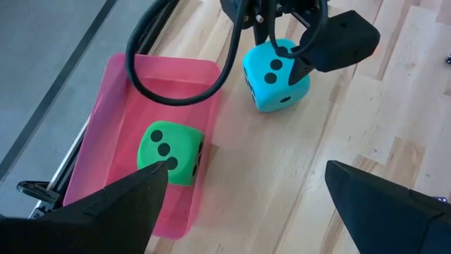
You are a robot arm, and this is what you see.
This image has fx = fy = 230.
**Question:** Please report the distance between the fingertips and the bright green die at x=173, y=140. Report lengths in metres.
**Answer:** approximately 0.210 m

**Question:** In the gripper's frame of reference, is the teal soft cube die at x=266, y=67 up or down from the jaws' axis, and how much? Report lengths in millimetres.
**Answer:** 28 mm up

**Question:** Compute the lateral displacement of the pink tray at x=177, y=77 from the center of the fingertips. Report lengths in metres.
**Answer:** 0.100 m to the left

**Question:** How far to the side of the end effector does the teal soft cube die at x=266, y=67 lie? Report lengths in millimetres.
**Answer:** 43 mm to the right

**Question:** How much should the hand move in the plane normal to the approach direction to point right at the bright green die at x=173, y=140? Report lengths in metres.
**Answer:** 0.083 m to the left and 0.063 m down

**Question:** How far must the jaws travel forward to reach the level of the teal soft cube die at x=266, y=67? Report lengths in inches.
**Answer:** approximately 9.0 in

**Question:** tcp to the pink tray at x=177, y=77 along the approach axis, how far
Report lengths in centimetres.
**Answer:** approximately 31.8 cm

